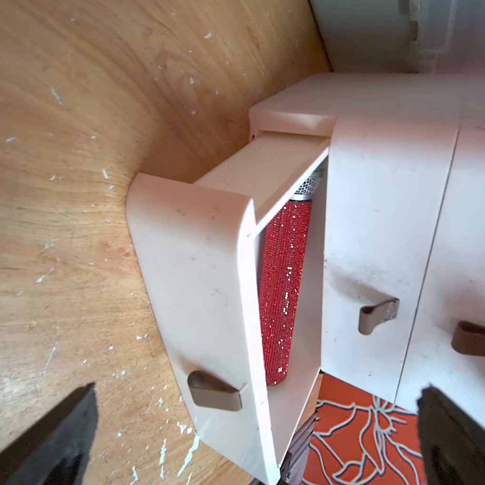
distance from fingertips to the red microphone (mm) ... 193
